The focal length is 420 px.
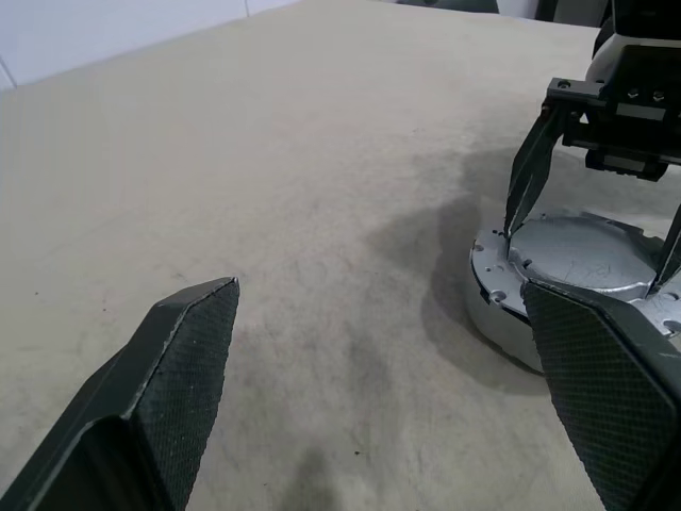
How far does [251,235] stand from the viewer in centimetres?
26.4

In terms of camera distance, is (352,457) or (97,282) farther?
(97,282)

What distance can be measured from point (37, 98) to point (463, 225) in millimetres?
506

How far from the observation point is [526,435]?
6.46 inches

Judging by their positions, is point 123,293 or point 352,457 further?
point 123,293

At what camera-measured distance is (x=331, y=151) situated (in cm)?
33.4

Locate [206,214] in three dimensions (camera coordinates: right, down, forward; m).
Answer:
(-0.093, -0.030, 0.284)

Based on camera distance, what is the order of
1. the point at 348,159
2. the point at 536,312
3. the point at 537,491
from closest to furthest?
the point at 536,312 < the point at 537,491 < the point at 348,159

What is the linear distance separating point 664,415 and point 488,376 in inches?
5.20

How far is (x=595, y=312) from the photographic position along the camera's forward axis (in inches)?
2.91

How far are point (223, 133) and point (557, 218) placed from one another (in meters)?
0.287

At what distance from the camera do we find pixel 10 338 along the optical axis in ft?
0.708

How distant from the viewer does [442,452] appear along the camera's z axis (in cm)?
16.2

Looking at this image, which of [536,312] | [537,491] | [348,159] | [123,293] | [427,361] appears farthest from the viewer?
[348,159]

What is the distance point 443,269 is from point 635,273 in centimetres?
9.0

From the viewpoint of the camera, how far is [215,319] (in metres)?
0.088

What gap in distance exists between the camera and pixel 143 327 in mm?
71

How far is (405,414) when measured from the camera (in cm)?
17.4

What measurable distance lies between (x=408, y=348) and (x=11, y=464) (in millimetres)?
176

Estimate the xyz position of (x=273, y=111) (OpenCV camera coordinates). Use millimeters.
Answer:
(-65, -142, 398)

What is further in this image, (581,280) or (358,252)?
(358,252)

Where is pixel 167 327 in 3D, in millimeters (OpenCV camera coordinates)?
(-30, 12, 70)

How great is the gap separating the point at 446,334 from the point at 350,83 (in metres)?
0.326
